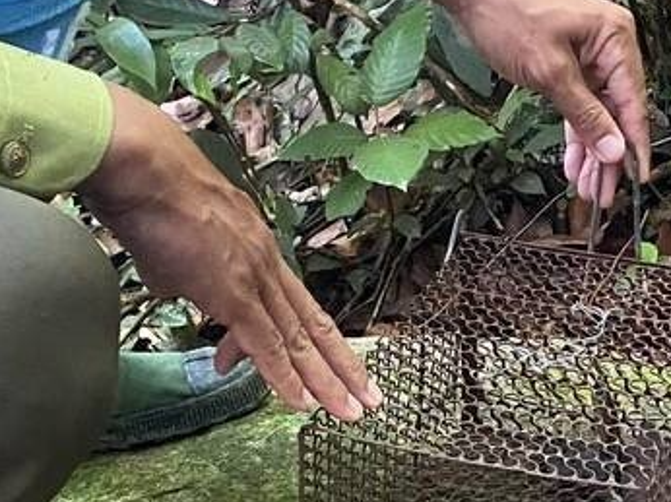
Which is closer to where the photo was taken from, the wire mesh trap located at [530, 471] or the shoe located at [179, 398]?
wire mesh trap

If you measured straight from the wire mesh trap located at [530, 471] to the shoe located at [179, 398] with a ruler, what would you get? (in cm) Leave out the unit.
38.9

